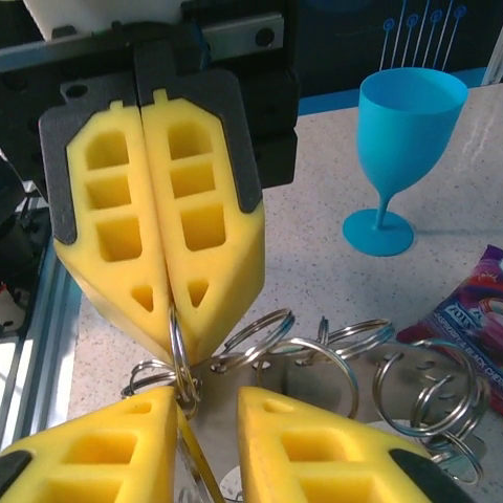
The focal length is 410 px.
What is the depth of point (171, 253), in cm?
9.4
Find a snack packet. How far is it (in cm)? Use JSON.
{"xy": [486, 316], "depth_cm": 34.1}
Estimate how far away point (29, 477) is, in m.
0.057
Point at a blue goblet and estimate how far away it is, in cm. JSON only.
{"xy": [398, 138], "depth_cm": 33.4}
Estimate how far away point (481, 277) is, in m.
0.369
